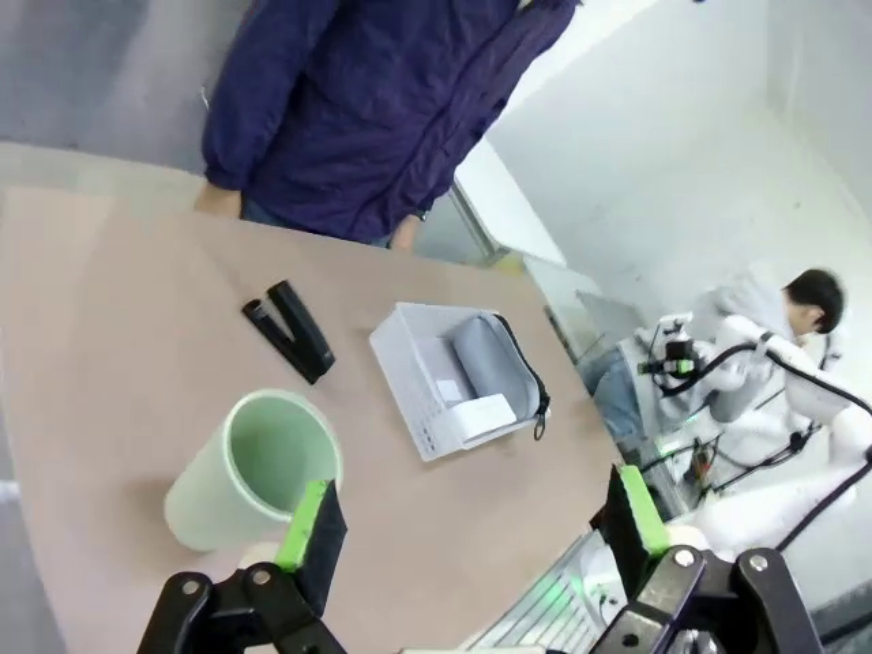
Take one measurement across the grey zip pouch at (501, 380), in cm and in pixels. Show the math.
Physical span ≈ 9.9 cm
Opposite edges: (478, 394), (529, 364)
Span in the image = √((529 - 478)² + (394 - 364)²) = 59 px
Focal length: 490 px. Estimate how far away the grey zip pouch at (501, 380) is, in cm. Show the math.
Distance = focal length × physical span / span in the image = 490 × 9.9 / 59 = 82.2 cm
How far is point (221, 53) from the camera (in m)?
2.306
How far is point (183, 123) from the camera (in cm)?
181.4
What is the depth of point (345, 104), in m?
0.611
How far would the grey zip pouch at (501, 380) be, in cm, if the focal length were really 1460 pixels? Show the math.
Distance = focal length × physical span / span in the image = 1460 × 9.9 / 59 = 245.0 cm
